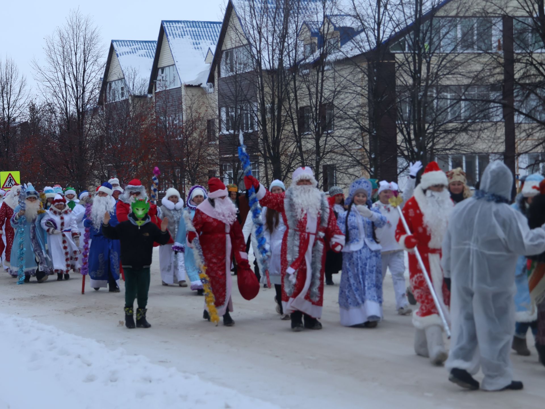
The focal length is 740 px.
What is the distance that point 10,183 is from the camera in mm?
28094

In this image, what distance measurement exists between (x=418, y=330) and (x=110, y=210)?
8406 millimetres

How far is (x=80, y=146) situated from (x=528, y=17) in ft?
57.1

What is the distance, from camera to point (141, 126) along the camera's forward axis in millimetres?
32094

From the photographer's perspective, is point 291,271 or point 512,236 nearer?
point 512,236

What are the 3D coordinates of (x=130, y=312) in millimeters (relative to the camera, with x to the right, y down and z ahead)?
(-1849, 1411, 9711)

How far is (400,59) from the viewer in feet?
73.6

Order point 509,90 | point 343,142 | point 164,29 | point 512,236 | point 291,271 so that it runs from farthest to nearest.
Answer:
1. point 164,29
2. point 343,142
3. point 509,90
4. point 291,271
5. point 512,236

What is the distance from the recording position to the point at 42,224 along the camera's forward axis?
54.0ft

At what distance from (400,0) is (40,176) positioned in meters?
18.7

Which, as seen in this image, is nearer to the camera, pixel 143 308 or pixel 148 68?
pixel 143 308

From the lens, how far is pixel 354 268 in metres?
9.32

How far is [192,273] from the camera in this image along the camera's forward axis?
13484 mm

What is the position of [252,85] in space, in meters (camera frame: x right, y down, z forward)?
(-0.67, -3.99, 24.88)

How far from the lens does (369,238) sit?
9570 millimetres

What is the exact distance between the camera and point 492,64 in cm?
2058

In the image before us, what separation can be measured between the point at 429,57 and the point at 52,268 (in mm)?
11062

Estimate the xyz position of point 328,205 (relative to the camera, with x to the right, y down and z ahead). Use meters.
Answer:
(0.70, 0.01, 9.35)

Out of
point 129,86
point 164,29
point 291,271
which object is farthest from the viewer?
point 164,29

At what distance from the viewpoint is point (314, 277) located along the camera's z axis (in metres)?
9.11

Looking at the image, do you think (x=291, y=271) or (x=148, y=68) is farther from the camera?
(x=148, y=68)

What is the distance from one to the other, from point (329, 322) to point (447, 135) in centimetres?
1230

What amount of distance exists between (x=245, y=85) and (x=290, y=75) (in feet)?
11.2
